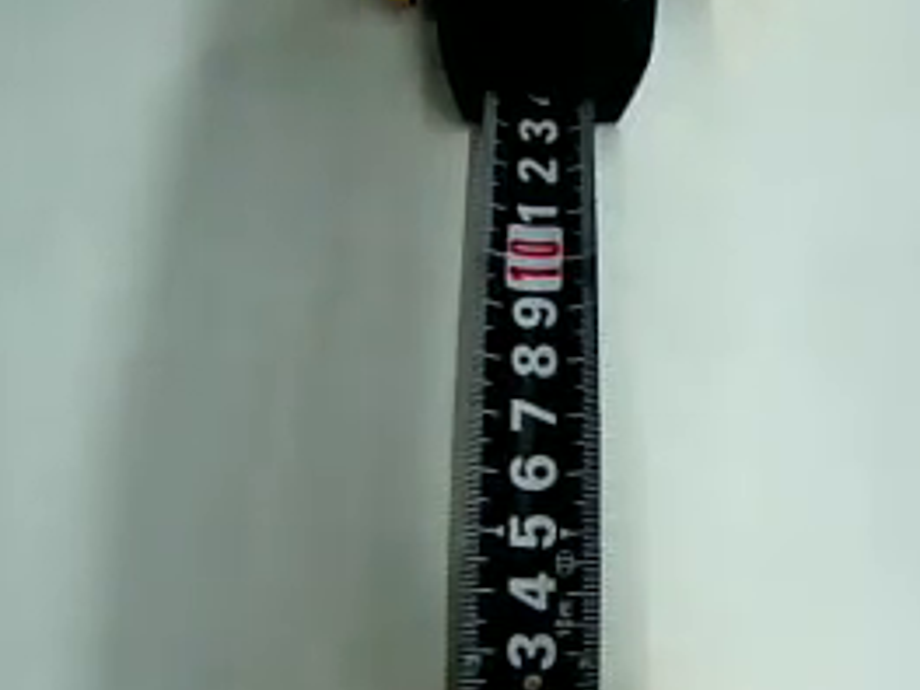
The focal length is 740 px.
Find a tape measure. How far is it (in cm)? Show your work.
Location: (522, 621)
Edges: (458, 464), (595, 468)
Apparent size = √((595 − 458)² + (468 − 464)²) = 137 px
Real size ≈ 2.2 cm
Distance = focal length × real size / apparent size = 740 × 2.2 / 137 = 11.9 cm
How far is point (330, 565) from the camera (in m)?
0.135
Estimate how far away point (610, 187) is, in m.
0.155
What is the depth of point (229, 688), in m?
0.129
